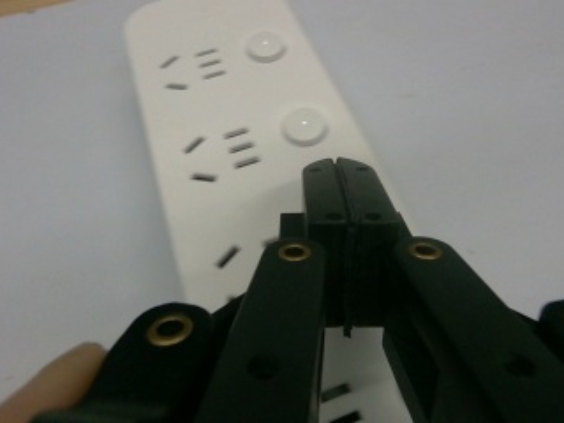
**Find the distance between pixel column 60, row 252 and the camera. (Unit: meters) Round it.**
0.15

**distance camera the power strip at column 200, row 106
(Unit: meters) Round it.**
0.14

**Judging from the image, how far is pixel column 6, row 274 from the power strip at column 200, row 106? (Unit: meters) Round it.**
0.10

